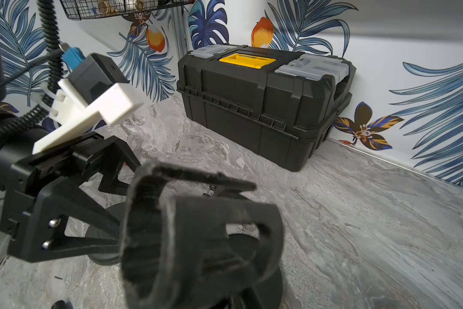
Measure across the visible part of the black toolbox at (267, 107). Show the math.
True span ≈ 40.8 cm
Opposite edges: (182, 98), (337, 116)
Span in pixels = sqrt((337 - 182)^2 + (116 - 98)^2) = 156 px
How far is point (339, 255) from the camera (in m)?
0.286
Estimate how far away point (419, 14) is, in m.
0.314
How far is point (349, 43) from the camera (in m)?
0.399
